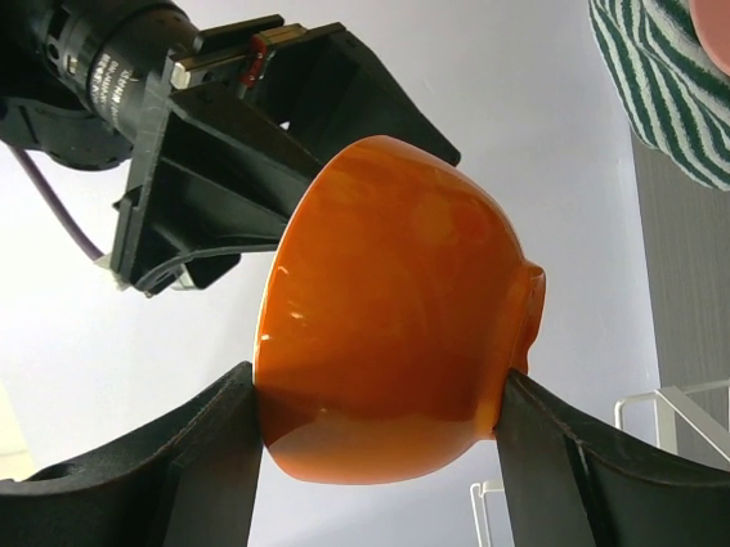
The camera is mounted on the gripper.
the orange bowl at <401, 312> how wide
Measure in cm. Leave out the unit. 7.3
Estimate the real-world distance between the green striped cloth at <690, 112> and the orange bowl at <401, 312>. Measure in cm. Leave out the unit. 35.8
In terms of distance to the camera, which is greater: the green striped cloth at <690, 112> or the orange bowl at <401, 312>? green striped cloth
